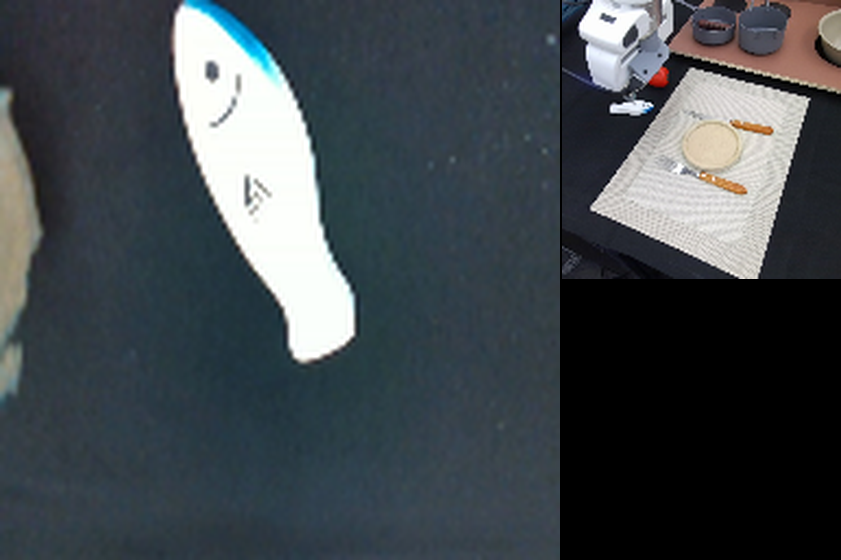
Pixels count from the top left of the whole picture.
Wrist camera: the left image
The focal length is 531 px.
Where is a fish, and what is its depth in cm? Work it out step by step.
Location: (264, 176)
Opposite edges: (211, 195), (313, 155)
Size in pixels = √((313 − 211)² + (195 − 155)²) = 110 px
True size ≈ 3.5 cm
Depth = focal length × true size / size in pixels = 531 × 3.5 / 110 = 16.9 cm
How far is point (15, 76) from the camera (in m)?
0.177
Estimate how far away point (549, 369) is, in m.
0.227
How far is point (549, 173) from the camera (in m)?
0.192
